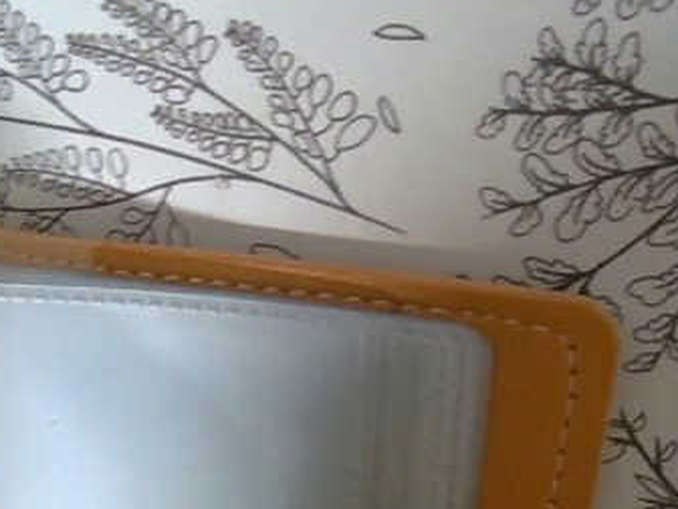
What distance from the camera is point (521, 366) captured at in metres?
0.08

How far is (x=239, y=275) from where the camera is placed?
87mm

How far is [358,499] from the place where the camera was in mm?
86

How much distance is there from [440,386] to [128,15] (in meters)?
0.05

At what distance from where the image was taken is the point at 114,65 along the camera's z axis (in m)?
0.09

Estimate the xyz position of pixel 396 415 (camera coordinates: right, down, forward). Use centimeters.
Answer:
(0.6, 1.7, 8.3)

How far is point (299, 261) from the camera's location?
8.8 centimetres

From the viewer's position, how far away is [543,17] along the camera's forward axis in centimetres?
7.8

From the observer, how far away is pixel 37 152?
0.316 ft

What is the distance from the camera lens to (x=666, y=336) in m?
0.08

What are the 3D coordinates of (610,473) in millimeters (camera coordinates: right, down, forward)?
(29, 24, 84)

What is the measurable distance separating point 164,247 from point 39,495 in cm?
3.6

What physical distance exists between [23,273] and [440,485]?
0.05 meters

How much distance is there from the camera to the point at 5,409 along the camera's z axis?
0.09 metres

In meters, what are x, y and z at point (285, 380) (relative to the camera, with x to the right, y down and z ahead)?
(-0.006, 0.014, 0.084)

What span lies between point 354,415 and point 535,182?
0.099ft

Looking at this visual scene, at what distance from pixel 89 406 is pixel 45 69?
0.04m
